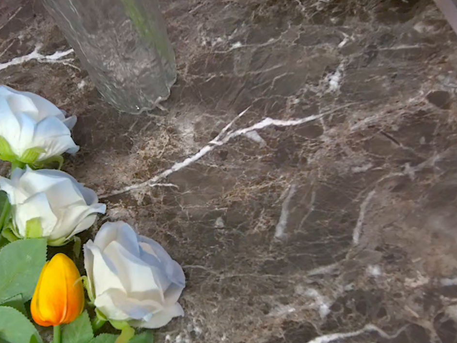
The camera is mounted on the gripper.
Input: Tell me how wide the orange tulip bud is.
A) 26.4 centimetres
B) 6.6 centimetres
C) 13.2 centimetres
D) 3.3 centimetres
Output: D) 3.3 centimetres
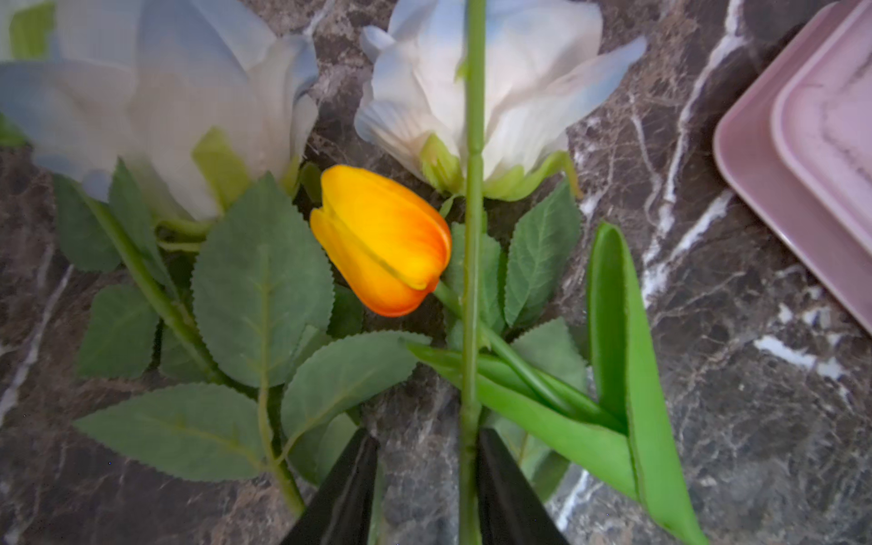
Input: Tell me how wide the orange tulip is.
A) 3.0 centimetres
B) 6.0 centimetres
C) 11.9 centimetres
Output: A) 3.0 centimetres
